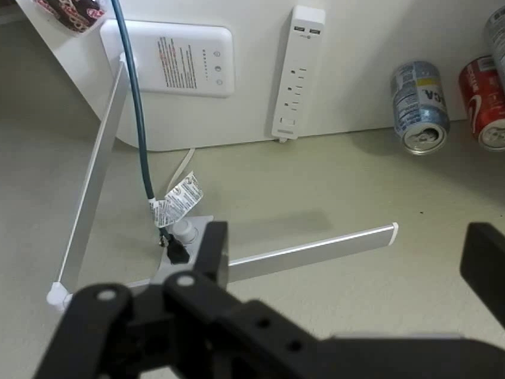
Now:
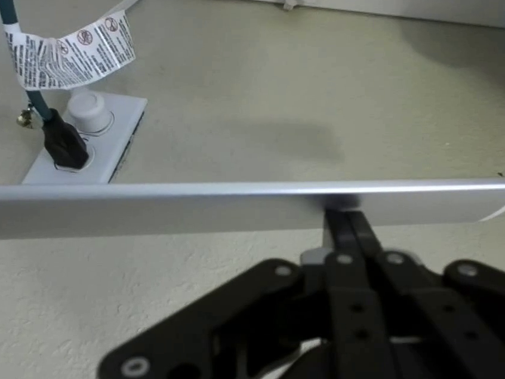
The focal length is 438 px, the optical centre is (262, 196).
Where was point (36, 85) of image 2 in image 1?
[164, 224]
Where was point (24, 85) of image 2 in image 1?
[158, 225]
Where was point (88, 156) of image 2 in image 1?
[189, 255]
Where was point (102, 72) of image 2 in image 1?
[188, 207]
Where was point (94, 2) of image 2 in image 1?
[166, 163]
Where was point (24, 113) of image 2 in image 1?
[160, 239]
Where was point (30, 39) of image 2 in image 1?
[160, 202]
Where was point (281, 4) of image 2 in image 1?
[277, 140]
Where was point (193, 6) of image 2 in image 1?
[225, 153]
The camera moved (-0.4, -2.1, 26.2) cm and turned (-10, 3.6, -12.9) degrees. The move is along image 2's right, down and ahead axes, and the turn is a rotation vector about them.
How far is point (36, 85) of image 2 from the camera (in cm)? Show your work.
Match in image 1: (164, 224)
Lens distortion: small
Corrected for the turn = (164, 224) rotated by (10, -3.6, 12.9) degrees = (139, 121)
Parallax in x = 139 − 36 = 103 px
Pixels from centre = 139 − 262 = -123 px
Depth = (focal length × move right − pixels from centre × move ahead) ÷ parallax = (438 × (-0.4) − (-123) × 26.2) ÷ 103 = (-175.2 − (-3222.6)) ÷ 103 = 3047.4 ÷ 103 = 29.6 cm
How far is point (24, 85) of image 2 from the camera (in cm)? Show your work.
Match in image 1: (158, 225)
Lens distortion: small
Corrected for the turn = (158, 225) rotated by (10, -3.6, 12.9) degrees = (132, 121)
Parallax in x = 132 − 24 = 108 px
Pixels from centre = 132 − 262 = -130 px
Depth = (focal length × move right − pixels from centre × move ahead) ÷ parallax = (438 × (-0.4) − (-130) × 26.2) ÷ 108 = (-175.2 − (-3406)) ÷ 108 = 3230.8 ÷ 108 = 29.9 cm
